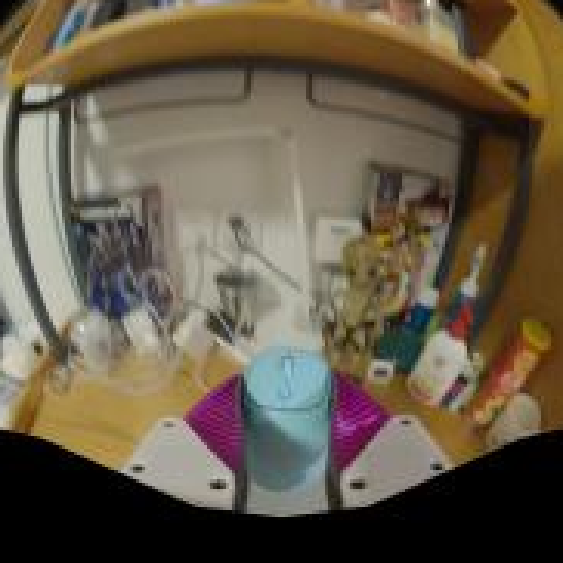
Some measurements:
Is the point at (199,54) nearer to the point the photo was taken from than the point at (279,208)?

Yes

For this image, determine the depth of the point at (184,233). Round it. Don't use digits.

Fifty-three centimetres

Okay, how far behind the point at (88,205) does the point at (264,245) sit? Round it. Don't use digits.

Sixteen centimetres

